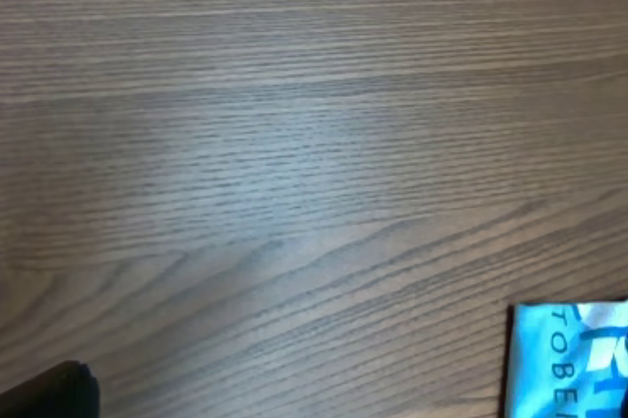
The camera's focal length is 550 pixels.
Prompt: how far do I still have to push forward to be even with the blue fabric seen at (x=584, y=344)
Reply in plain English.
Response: The forward offset of the blue fabric from the gripper's fingertips along the approach axis is 21.4 cm.

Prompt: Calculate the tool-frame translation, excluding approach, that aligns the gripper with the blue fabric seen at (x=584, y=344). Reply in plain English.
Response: The in-plane displacement from the gripper axis to the blue fabric seen at (x=584, y=344) amounts to 14.8 cm right and 17.4 cm down.

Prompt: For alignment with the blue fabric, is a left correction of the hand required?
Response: no

